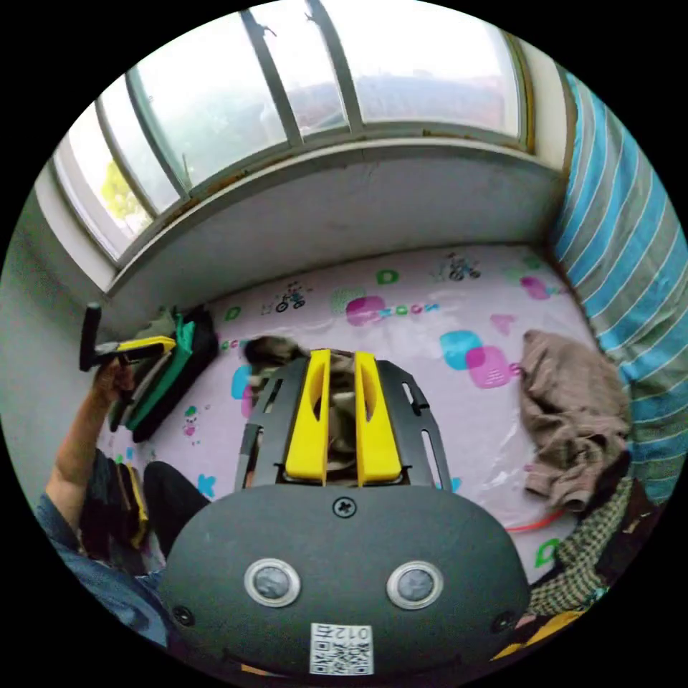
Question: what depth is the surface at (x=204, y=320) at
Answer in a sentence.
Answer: The surface at (x=204, y=320) sits about 0.718 metres away.

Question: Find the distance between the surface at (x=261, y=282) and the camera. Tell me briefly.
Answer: Roughly 0.847 metres.

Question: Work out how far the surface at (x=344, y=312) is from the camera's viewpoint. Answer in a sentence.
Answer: It's about 0.641 metres away.

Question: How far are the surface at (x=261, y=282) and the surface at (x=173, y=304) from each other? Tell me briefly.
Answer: ~0.560 metres

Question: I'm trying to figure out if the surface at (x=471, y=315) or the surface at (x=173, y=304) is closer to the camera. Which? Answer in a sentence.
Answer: The surface at (x=471, y=315) is closest.

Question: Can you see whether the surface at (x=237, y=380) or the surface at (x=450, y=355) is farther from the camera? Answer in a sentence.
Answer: I'd go with the surface at (x=237, y=380).

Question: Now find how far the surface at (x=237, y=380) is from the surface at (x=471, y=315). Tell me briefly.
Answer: Looks like 0.768 metres.

